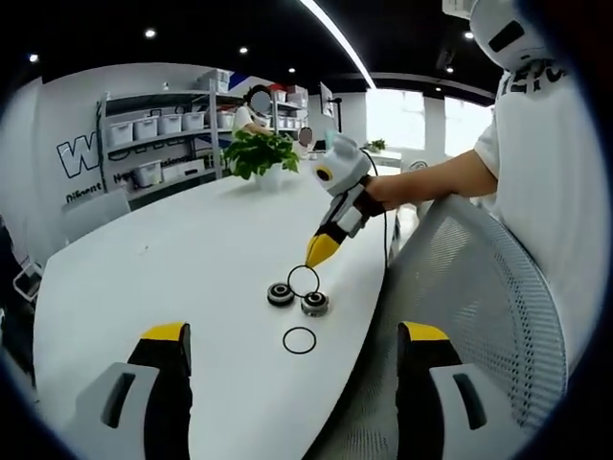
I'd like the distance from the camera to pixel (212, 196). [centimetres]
91.4cm
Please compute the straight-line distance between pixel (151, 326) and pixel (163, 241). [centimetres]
34.2cm
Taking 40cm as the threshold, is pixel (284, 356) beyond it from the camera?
No
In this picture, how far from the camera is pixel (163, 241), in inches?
19.8in
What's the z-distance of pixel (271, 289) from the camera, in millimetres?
309mm
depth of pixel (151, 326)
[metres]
0.237m
